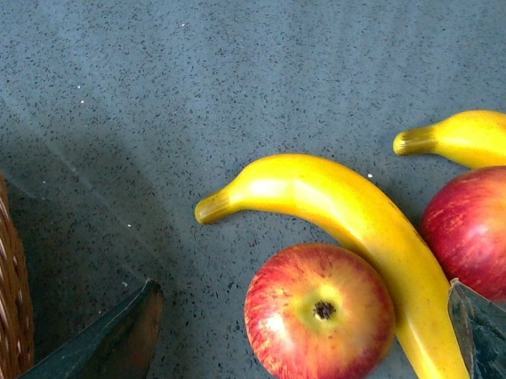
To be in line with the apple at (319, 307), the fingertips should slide 0.012 m right.
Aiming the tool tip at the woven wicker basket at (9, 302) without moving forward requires 0.118 m left and 0.034 m down.
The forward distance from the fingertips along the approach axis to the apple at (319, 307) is 0.034 m.
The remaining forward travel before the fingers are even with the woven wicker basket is 0.032 m.
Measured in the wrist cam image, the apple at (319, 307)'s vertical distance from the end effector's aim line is 0.038 m down.
